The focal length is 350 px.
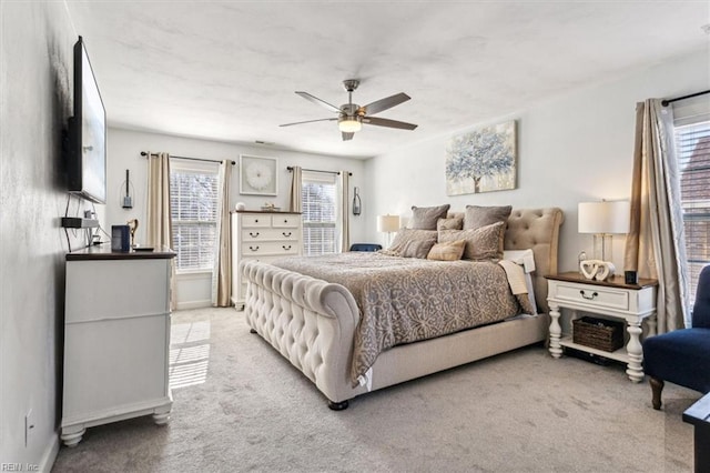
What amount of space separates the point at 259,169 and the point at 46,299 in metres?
4.24

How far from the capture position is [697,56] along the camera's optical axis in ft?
8.91

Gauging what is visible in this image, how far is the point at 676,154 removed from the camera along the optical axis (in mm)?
2820

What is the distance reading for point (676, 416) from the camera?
2.12 m

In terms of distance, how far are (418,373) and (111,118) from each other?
4542 mm

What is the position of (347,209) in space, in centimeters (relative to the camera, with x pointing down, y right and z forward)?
(-50, -13, 646)

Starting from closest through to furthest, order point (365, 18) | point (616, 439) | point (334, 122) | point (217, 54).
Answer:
point (616, 439) < point (365, 18) < point (217, 54) < point (334, 122)

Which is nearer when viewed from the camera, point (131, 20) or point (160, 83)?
point (131, 20)

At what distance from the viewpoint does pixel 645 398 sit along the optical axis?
2.38 metres

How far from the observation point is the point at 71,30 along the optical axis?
2316 millimetres

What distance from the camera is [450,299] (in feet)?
9.23

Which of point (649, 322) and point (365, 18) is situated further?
point (649, 322)

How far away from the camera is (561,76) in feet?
10.2

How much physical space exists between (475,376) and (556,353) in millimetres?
959

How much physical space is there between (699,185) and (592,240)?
858 mm

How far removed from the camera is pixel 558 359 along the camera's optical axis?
312 centimetres

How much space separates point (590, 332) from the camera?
2994mm

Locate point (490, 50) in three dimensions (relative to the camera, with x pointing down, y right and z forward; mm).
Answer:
(-1411, 1032, 2660)

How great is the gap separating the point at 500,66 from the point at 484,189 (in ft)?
5.64

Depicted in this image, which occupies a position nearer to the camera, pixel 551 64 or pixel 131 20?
pixel 131 20

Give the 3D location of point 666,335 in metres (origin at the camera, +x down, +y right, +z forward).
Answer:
(0.64, 1.99, 2.24)

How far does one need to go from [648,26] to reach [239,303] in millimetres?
5081

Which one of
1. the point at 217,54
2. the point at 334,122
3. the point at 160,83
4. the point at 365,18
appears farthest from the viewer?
the point at 334,122
